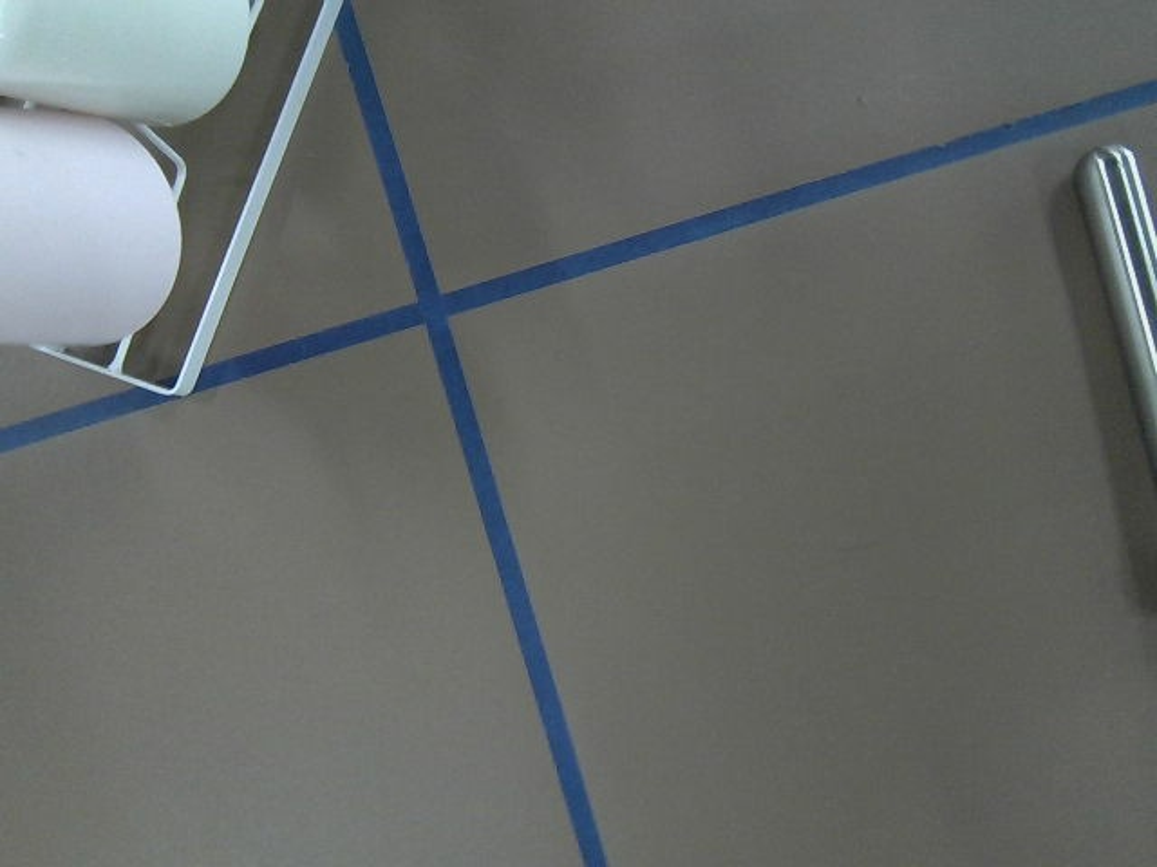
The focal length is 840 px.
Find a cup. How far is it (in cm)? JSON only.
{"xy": [91, 235], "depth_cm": 24.2}
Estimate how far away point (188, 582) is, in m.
0.362
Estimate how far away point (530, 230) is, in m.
0.366
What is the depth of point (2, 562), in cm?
36.0
